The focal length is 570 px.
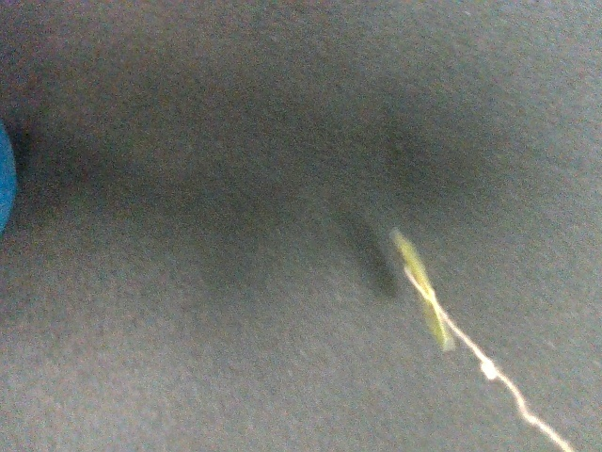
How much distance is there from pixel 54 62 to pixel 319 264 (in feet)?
0.328

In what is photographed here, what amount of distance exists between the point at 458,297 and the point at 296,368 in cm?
5.3

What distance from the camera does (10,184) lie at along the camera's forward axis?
6.26 inches

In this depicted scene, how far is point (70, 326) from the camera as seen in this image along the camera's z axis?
6.87 inches

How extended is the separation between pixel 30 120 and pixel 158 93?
39mm

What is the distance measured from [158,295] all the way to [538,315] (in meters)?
0.113

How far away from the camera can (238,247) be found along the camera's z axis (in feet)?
0.568

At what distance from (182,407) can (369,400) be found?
5.6cm

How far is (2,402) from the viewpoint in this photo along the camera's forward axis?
175 mm

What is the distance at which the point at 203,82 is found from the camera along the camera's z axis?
0.173 m

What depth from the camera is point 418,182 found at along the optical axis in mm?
172

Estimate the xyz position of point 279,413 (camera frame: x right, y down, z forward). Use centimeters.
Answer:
(-0.7, 5.6, 17.3)

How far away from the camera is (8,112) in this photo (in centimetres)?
17.4

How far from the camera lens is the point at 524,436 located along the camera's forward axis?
0.560 feet

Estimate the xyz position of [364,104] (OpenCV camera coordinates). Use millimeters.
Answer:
(19, -37, 172)

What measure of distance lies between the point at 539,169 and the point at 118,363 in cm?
13.9

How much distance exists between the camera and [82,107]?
0.571 ft

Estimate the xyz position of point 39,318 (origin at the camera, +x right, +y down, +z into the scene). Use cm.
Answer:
(-7.9, 2.8, 17.5)
